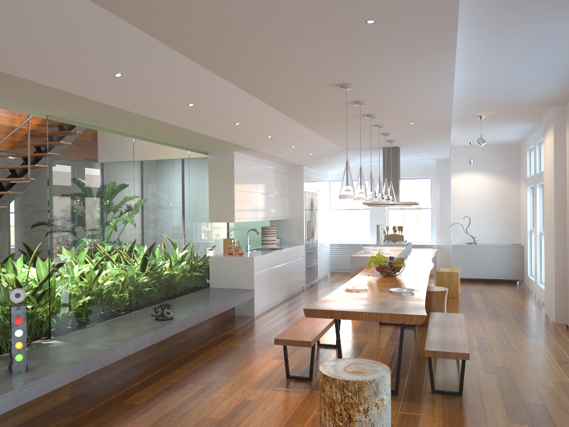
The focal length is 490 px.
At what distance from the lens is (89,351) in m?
3.80

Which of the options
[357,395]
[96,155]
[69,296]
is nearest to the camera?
[357,395]

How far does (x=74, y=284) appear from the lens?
443cm

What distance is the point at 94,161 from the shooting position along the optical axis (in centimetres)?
470

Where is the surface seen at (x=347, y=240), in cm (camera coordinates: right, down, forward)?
(147, 63, 1157)

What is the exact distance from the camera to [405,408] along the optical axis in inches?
140

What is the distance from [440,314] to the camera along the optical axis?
490cm

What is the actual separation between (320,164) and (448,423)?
667cm

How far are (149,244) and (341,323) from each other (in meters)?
2.58

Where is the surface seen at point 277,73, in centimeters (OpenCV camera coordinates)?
(-6, -111, 391)

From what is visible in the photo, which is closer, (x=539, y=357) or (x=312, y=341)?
(x=312, y=341)

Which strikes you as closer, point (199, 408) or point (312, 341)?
point (199, 408)

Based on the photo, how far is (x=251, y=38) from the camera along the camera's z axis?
3.10 meters

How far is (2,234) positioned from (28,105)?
3460 millimetres

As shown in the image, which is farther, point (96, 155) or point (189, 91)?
point (96, 155)

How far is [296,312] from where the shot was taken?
22.8 feet

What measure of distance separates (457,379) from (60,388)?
3.18 m

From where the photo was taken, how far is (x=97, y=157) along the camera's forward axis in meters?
4.74

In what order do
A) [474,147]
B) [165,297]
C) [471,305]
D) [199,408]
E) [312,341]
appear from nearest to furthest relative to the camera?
[199,408] → [312,341] → [165,297] → [471,305] → [474,147]

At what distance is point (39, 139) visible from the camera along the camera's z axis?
7.03 m

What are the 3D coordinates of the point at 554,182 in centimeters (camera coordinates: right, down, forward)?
(337, -39, 614)

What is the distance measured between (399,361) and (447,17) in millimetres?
2467

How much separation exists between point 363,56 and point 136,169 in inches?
115
